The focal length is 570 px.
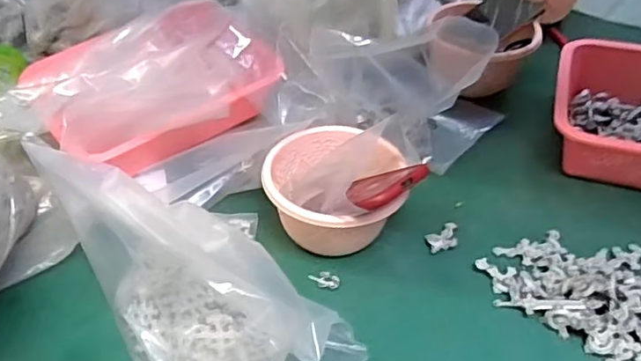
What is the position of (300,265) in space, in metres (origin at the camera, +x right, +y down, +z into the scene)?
(-0.023, 0.093, 0.617)

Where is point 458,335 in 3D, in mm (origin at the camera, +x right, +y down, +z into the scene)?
(131, 152, 565)

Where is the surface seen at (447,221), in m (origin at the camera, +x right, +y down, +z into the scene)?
(0.143, 0.049, 0.681)

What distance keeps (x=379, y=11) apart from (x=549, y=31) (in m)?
0.341

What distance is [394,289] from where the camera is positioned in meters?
0.604

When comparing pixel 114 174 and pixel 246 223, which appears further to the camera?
pixel 246 223

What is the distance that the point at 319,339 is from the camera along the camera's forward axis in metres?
0.504

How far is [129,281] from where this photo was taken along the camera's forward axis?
1.784ft

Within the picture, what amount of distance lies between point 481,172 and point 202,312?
1.345 ft

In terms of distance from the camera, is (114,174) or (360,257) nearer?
(114,174)

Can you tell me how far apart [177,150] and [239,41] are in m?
0.154

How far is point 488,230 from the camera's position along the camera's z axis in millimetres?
673

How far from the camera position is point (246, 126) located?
0.743 m

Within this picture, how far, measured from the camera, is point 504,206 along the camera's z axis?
712mm

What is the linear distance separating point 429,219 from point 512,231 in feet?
0.299

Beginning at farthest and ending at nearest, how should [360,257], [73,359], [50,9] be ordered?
[50,9]
[360,257]
[73,359]

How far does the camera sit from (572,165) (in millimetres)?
765

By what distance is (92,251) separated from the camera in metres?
0.540

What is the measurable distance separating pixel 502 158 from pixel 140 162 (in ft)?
1.506

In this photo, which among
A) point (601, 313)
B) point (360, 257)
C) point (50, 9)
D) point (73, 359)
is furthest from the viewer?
point (50, 9)

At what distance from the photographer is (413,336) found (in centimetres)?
56.2

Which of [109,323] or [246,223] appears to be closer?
[109,323]

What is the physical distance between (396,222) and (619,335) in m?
0.240
